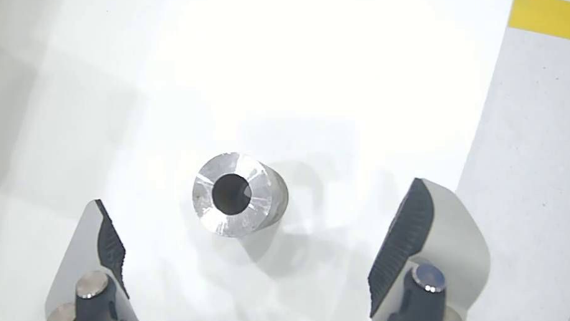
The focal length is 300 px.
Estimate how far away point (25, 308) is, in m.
0.22
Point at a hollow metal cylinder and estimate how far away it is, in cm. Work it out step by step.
Position in the image: (239, 202)
Edge pixels: (219, 235), (256, 161)
Apparent span = √((256 − 219)² + (235 − 161)²) = 83 px
Physical span ≈ 3.6 cm
Depth = focal length × physical span ÷ apparent span = 300 × 3.6 ÷ 83 = 13.0 cm
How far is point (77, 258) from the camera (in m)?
0.09
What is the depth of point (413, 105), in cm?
16.0
